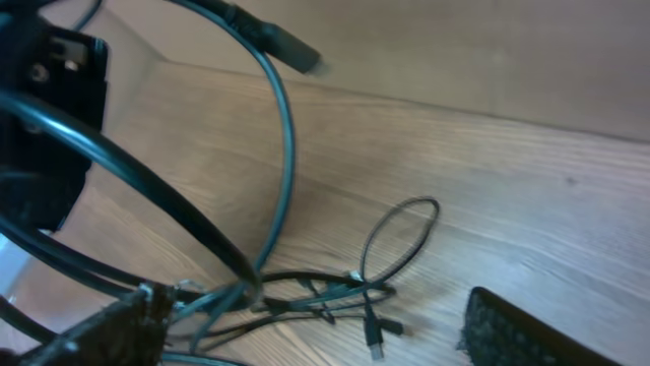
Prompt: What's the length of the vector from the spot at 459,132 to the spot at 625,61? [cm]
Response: I get 19.0 cm.

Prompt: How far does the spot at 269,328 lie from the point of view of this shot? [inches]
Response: Estimated at 18.6 in.

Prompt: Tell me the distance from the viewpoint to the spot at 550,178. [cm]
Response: The spot at 550,178 sits about 38.7 cm away.

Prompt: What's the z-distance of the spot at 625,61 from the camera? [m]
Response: It's 0.284 m away.

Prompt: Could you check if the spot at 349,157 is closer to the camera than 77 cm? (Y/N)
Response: Y

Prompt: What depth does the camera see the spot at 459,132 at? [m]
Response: Looks like 0.456 m.

